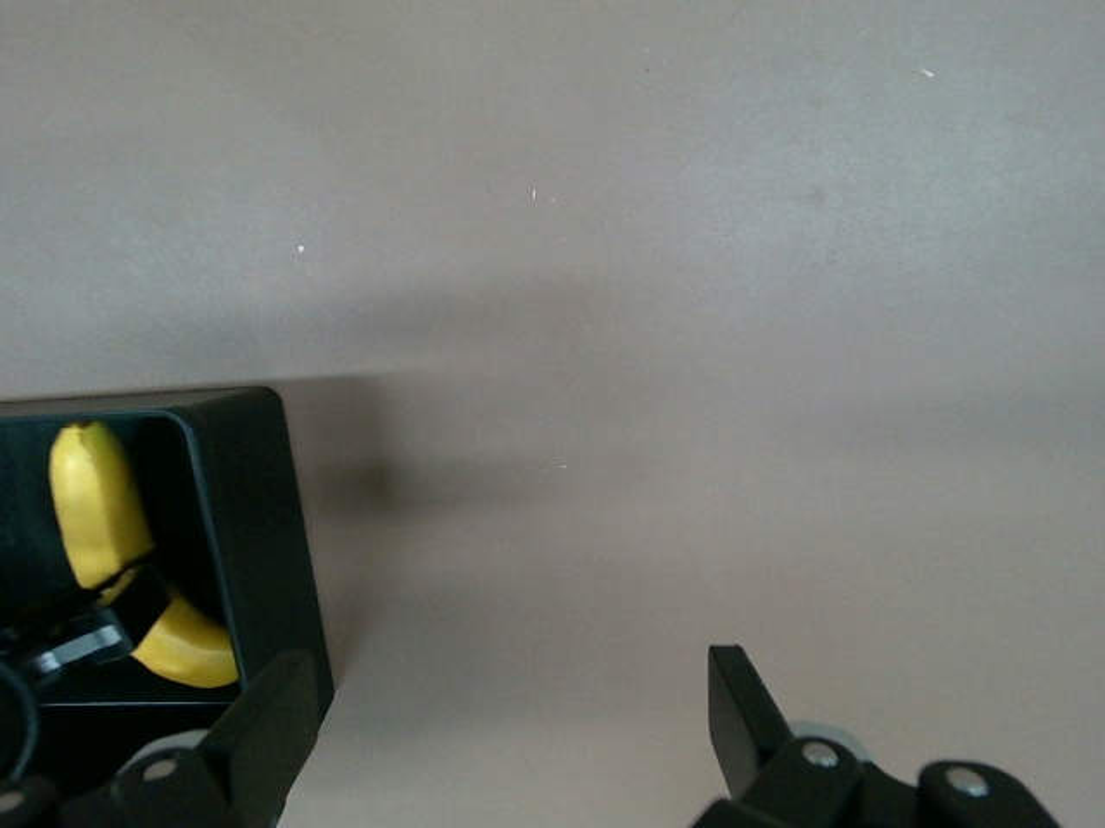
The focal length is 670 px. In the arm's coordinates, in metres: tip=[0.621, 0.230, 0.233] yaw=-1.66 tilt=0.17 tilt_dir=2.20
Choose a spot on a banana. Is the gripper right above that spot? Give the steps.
Banana: pixel (97, 508)
Where the gripper would land: (585, 428)
Gap right in the picture ≈ -0.273 m
Gap up in the picture ≈ -0.037 m
Picture right, in the arm's axes = (cos(yaw), sin(yaw)) = (cos(-1.66), sin(-1.66)) = (-0.089, -0.996)
Picture up, in the arm's axes = (-sin(yaw), cos(yaw)) = (0.996, -0.089)
Move = gap right * picture right + gap up * picture up = -0.273 * (-0.089, -0.996) + (-0.037) * (0.996, -0.089) = (-0.013, 0.275) m
New position = tip + move = (0.621, 0.230) + (-0.013, 0.275) = (0.608, 0.505) m
Distance to move = sqrt((-0.013)^2 + 0.275^2) = 0.275 m
Lined up (within 0.02 m)? 0.275 >= 0.02, so no
